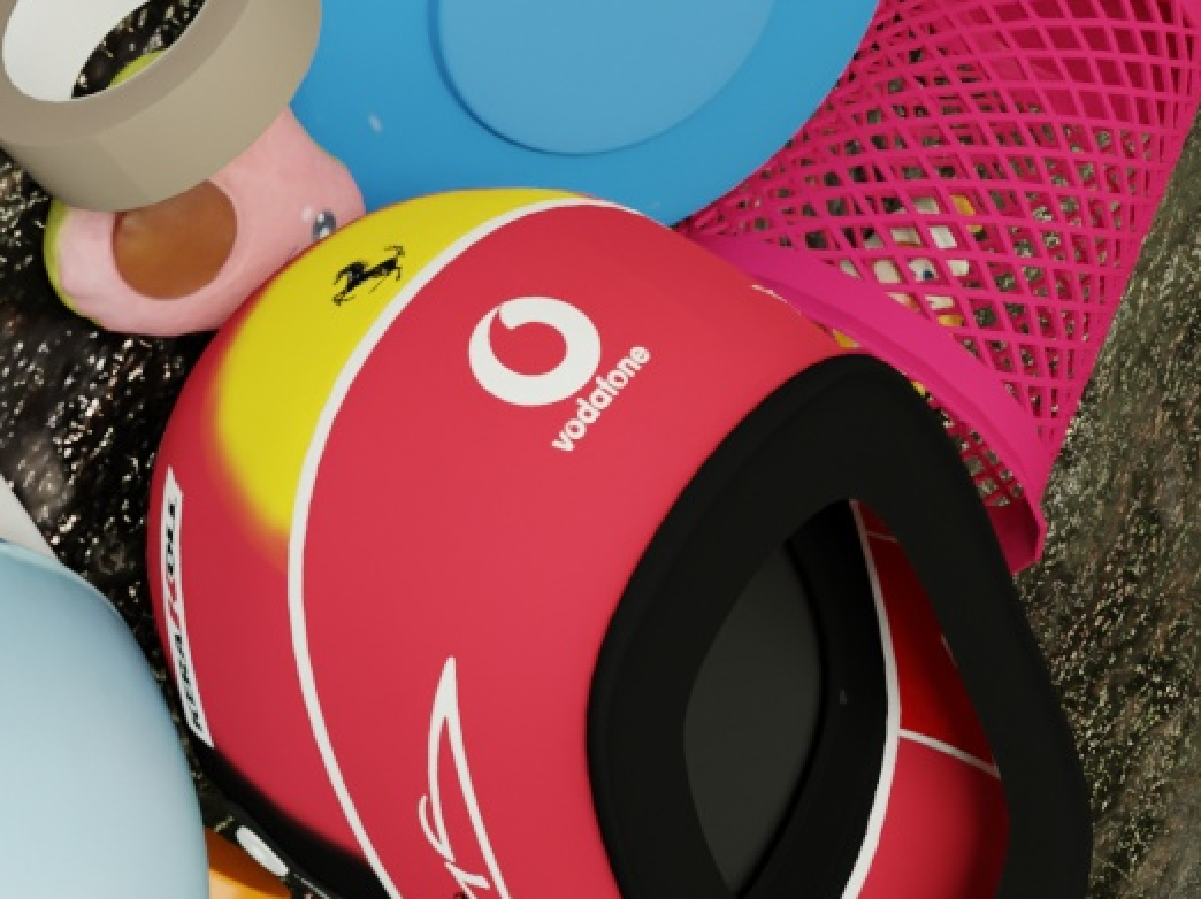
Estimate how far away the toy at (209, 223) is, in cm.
62.7
